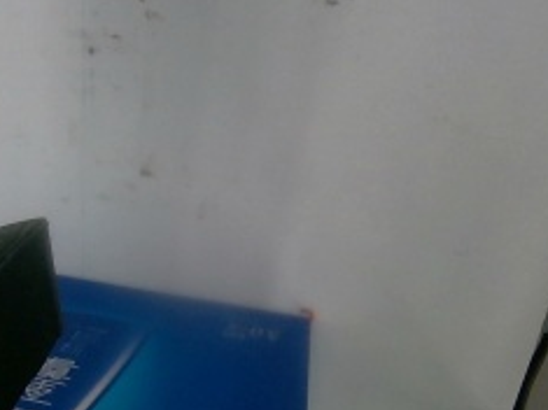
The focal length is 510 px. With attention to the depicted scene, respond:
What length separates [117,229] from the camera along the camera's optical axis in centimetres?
32.0

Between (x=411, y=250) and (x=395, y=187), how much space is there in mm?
41

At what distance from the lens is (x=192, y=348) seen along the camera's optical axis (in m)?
0.276

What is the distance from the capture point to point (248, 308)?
0.325 m

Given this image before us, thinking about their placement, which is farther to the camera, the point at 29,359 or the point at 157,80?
the point at 157,80

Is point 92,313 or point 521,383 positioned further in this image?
point 521,383

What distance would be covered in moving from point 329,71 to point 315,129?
33 mm

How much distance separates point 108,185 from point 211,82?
9.1 cm

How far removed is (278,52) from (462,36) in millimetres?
98

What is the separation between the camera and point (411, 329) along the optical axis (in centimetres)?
32.4

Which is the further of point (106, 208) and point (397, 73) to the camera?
point (106, 208)

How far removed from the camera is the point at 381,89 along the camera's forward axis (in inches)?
11.16

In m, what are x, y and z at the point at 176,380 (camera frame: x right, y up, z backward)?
(-0.049, -0.087, -0.247)

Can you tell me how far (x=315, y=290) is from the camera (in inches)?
12.64

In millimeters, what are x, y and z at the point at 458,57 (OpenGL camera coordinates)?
(98, 79, -276)

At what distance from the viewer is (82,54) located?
29.0 centimetres

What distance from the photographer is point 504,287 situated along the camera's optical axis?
0.311m
